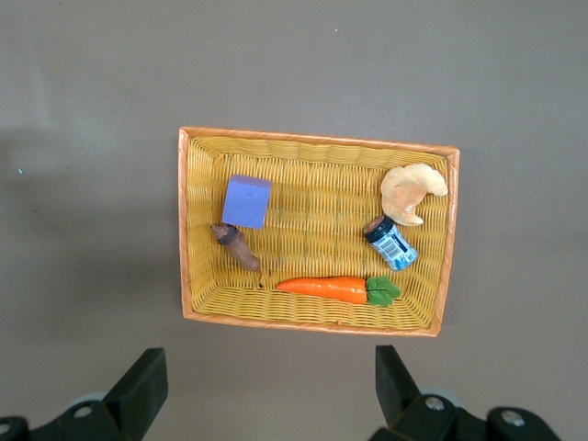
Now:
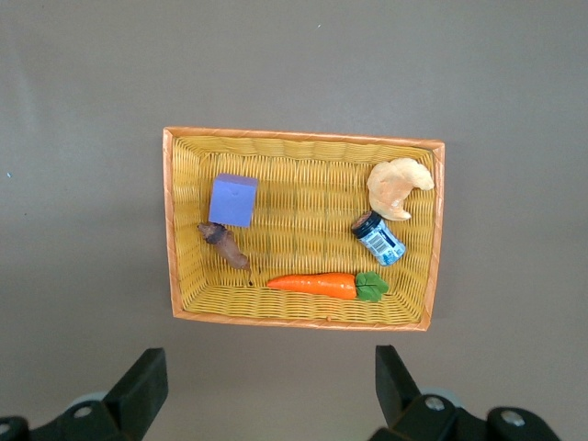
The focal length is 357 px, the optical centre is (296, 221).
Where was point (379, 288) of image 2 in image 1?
[390, 293]
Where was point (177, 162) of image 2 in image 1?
[192, 162]
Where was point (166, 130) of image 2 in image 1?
[182, 129]
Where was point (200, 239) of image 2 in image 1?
[212, 240]
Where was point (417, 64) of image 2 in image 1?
[433, 70]
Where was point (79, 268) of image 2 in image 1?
[88, 267]
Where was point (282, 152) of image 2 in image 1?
[296, 154]
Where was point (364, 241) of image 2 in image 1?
[376, 245]
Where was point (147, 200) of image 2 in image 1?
[159, 200]
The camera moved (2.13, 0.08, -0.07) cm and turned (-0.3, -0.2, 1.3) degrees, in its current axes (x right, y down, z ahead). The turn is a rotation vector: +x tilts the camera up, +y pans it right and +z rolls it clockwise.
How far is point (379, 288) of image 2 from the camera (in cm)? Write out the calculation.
Same point in image 1: (390, 293)
Lens distortion: small
With the camera's turn undone = (390, 293) rotated by (0.3, 0.2, -1.3) degrees = (393, 289)
Parallax in x = 393 - 379 = 14 px
Pixels from centre = 393 - 296 = 97 px
Depth = (focal length · move right - pixels from centre · move ahead) / parallax = (357 · 2.13 - 97 · (-0.07)) / 14 = (760.41 - (-6.79)) / 14 = 767.2 / 14 = 54.8 cm
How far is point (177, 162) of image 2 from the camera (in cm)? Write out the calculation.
Same point in image 1: (192, 162)
Lens distortion: small
With the camera's turn undone = (192, 162) rotated by (0.3, 0.2, -1.3) degrees = (192, 163)
Parallax in x = 192 - 177 = 15 px
Pixels from centre = 192 - 296 = -104 px
Depth = (focal length · move right - pixels from centre · move ahead) / parallax = (357 · 2.13 - (-104) · (-0.07)) / 15 = (760.41 - 7.28) / 15 = 753.13 / 15 = 50.2 cm
